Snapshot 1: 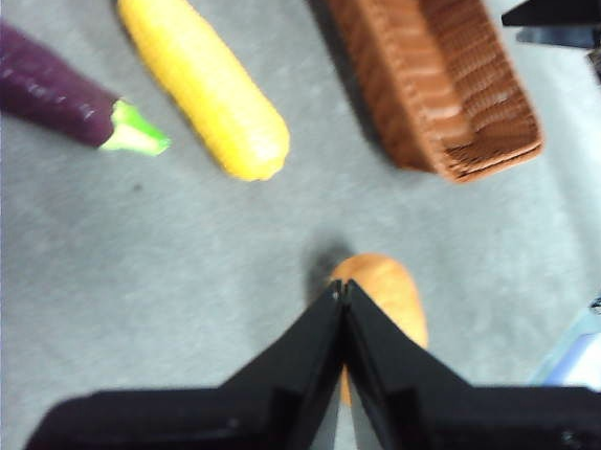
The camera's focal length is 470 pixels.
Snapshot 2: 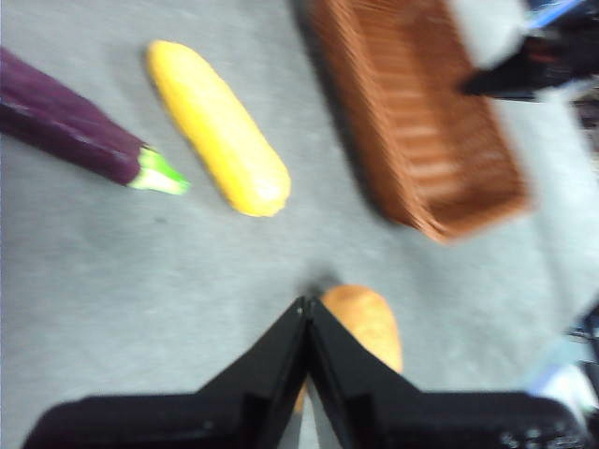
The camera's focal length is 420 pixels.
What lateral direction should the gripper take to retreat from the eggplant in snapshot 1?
right
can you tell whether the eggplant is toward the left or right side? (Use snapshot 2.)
left
